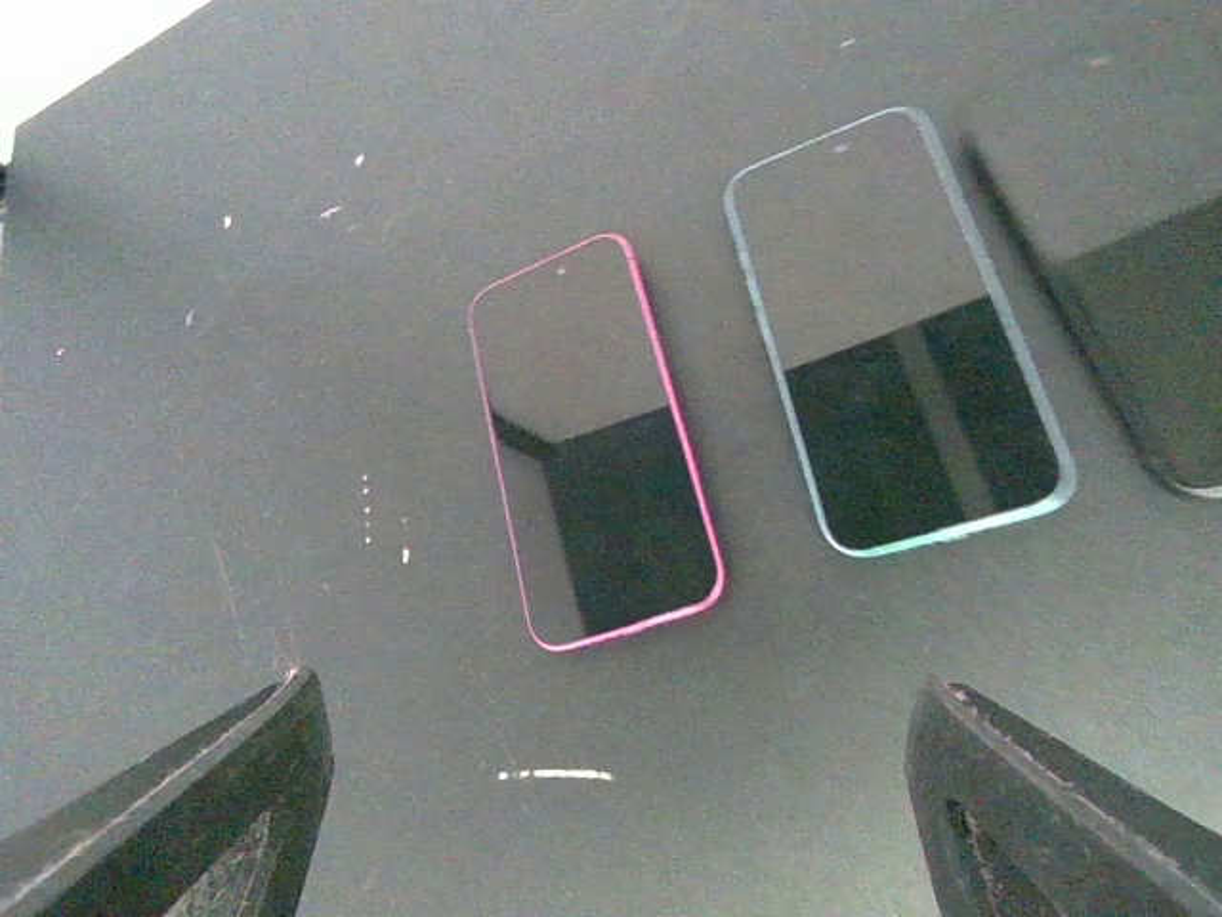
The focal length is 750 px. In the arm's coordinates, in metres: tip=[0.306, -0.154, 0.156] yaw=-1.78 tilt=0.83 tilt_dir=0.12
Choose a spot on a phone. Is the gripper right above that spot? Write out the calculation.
Phone: at (613, 539)
Spot straight below the gripper: (781, 722)
Offset right in the image ≈ -0.053 m
Offset up in the image ≈ 0.059 m
Image right, in the arm's axes = (cos(yaw), sin(yaw)) = (cos(-1.78), sin(-1.78)) = (-0.208, -0.978)
Image up, in the arm's axes = (-sin(yaw), cos(yaw)) = (0.978, -0.208)
Move = offset right × image right + offset up × image up = -0.053 × (-0.208, -0.978) + 0.059 × (0.978, -0.208) = (0.069, 0.040) m
Goal = tip + move = (0.306, -0.154) + (0.069, 0.040) = (0.375, -0.114) m
Length of the move = √(0.069² + 0.040²) = 0.080 m
Lined up (within 0.02 m)? 0.080 ≥ 0.02, so no
